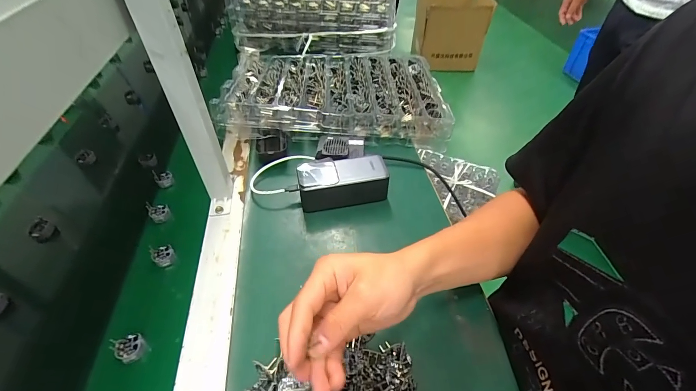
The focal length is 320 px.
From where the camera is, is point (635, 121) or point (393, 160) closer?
point (635, 121)

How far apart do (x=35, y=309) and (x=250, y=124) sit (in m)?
0.575

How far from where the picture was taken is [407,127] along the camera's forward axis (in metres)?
0.561

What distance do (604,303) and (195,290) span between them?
1.291 ft

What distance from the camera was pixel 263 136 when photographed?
551 millimetres

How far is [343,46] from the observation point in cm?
81.9

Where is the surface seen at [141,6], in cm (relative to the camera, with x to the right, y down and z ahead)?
(-19.0, -17.4, 29.7)

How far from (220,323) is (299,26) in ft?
2.268

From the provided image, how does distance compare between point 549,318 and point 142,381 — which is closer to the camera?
point 549,318

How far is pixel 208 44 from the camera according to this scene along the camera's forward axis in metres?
1.000

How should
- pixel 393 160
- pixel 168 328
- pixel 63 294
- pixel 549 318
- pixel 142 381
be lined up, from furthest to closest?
pixel 63 294 → pixel 393 160 → pixel 168 328 → pixel 142 381 → pixel 549 318

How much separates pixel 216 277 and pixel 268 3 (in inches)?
25.57

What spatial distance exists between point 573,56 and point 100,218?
2764mm

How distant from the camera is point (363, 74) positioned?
669 mm

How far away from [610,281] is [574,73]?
2634 mm

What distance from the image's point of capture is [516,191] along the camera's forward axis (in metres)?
0.396

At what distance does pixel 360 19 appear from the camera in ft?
2.527

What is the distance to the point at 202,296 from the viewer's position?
37.9 cm

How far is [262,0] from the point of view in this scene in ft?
2.442

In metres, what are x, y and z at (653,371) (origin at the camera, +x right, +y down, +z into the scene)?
(0.184, 0.106, 0.195)

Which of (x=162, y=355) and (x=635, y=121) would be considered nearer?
(x=635, y=121)

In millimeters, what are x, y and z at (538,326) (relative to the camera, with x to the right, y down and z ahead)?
(169, 116, 286)

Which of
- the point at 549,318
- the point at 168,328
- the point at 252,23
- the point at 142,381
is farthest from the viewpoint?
the point at 252,23
